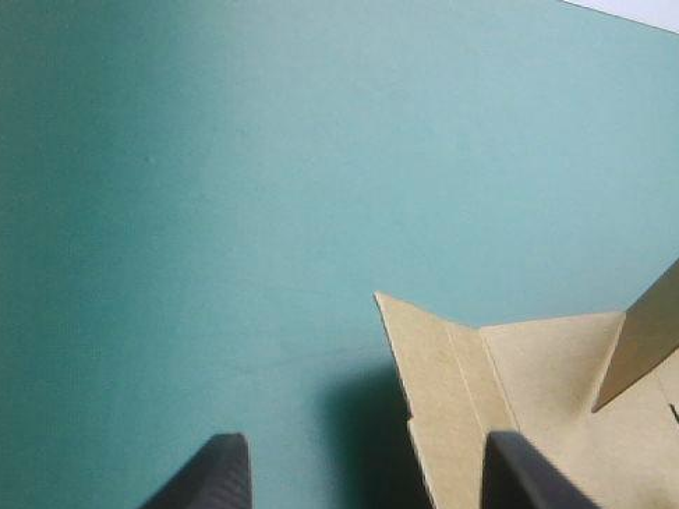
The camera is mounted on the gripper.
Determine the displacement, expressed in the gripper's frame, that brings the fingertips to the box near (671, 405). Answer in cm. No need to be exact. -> Move the gripper 16cm to the right, 11cm down and 22cm forward.
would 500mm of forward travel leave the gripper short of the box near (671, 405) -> No.
